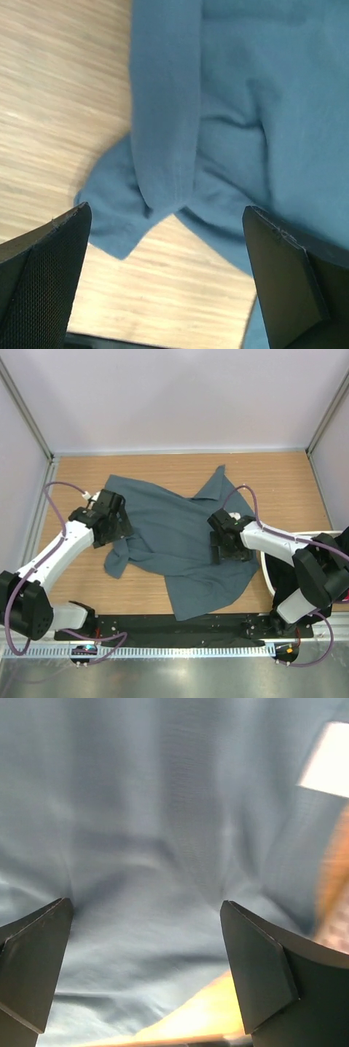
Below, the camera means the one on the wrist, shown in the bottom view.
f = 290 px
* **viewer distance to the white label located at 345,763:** 5 inches
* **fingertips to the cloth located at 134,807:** 2 inches
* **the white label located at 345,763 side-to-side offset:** Right: 4 inches
